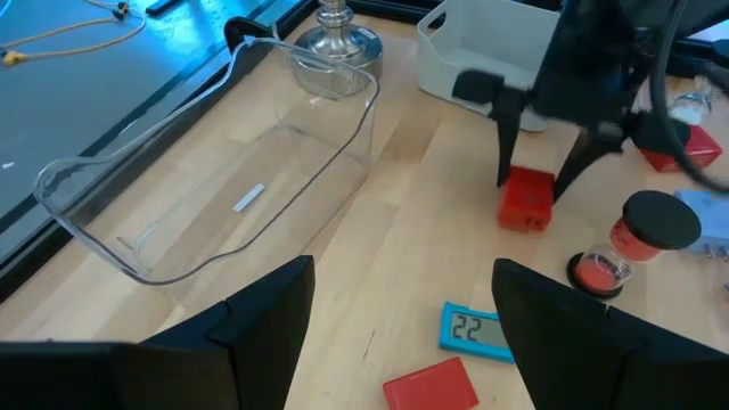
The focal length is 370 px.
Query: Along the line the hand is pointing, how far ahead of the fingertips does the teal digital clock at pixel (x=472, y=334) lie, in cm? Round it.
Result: approx. 14 cm
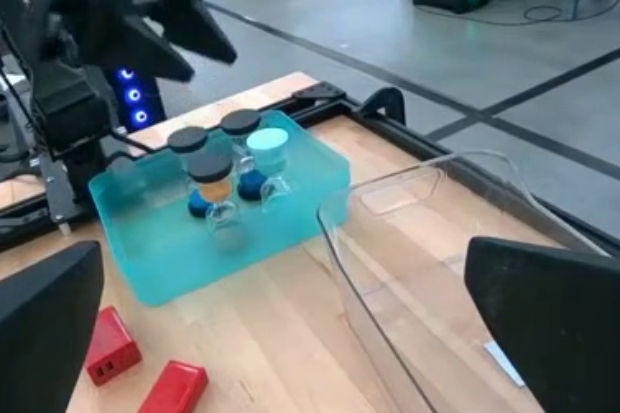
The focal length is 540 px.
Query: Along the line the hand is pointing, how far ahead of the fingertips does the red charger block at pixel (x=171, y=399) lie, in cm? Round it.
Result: approx. 23 cm
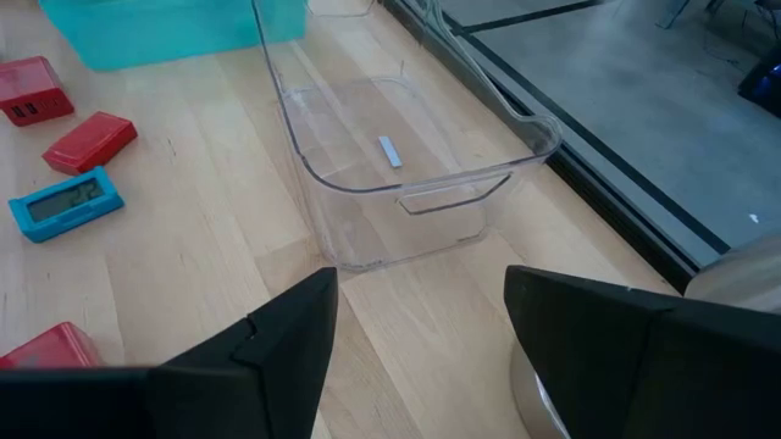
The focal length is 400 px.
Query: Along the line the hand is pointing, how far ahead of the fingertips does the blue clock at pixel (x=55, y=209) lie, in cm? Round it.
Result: approx. 18 cm
